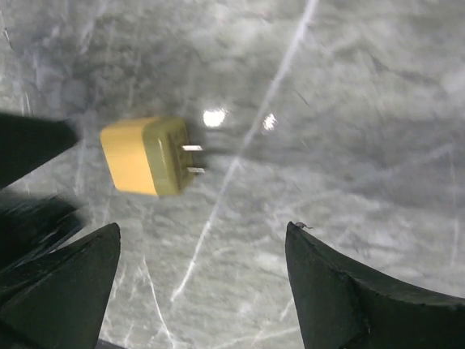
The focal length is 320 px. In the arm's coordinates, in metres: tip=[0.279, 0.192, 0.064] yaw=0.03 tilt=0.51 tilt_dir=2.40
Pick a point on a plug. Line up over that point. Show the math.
Plug: at (149, 153)
Spot straight below the gripper: (237, 182)
Offset right in the picture ≈ -0.040 m
Offset up in the picture ≈ 0.023 m
Picture right, in the arm's axes = (cos(yaw), sin(yaw)) = (cos(0.03), sin(0.03)) = (1.000, 0.030)
Picture up, in the arm's axes = (-sin(yaw), cos(yaw)) = (-0.030, 1.000)
Move = offset right × picture right + offset up × picture up = -0.040 × (1.000, 0.030) + 0.023 × (-0.030, 1.000) = (-0.041, 0.022) m
Goal = tip + move = (0.279, 0.192) + (-0.041, 0.022) = (0.238, 0.214) m
Distance to move = √((-0.041)² + 0.022²) = 0.047 m
Lined up already (within 0.02 m)? 0.047 ≥ 0.02, so no
